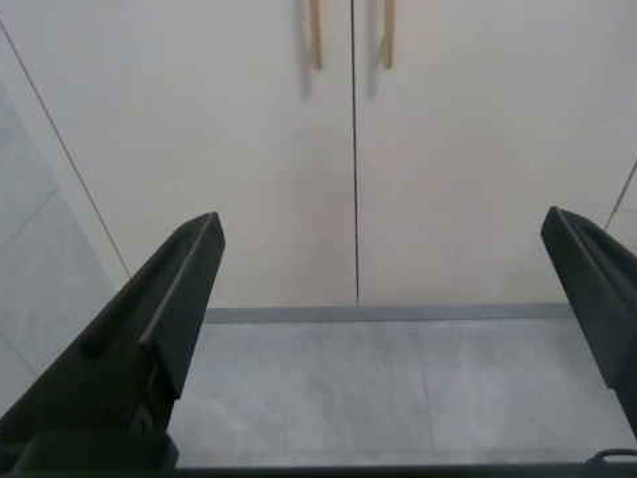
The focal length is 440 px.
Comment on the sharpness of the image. The image is a little soft and lacks fine detail.
Depth-wise, the grey floor tiles near (369, 385) or the double cupboard doors near (354, 146): which comes first? Tell me briefly. The double cupboard doors sit closer.
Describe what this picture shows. A pair of closed, pale cupboard doors with gold bar handles stands above grey tiles, with dark gripper fingers at the left and right edges.
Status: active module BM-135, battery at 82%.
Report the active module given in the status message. BM-135
How far is the double cupboard doors near (354, 146) to the point at (502, 32)? I need it in cm. Tell me briefly. ~22.9 cm
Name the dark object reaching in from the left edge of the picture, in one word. Gripper
